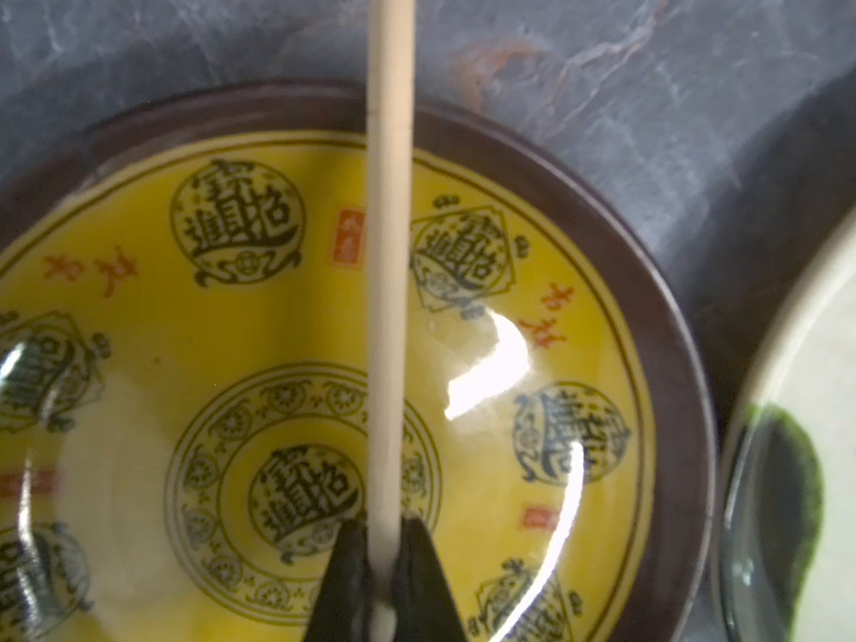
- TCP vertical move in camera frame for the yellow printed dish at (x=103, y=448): Up.
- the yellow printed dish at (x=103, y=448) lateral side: Left.
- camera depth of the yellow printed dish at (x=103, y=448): 0.10 m.
